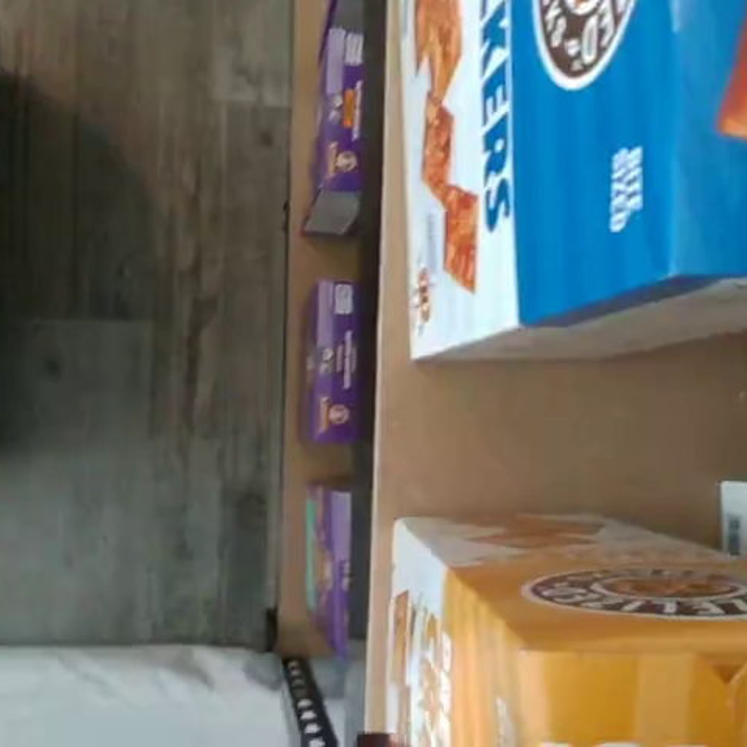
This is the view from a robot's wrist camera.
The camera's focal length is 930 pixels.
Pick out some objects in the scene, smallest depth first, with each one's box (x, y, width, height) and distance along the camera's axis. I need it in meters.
purple box: [302, 280, 56, 164]; 0.784 m
purple box: [303, 2, 61, 233]; 0.796 m
purple box: [307, 484, 45, 173]; 0.799 m

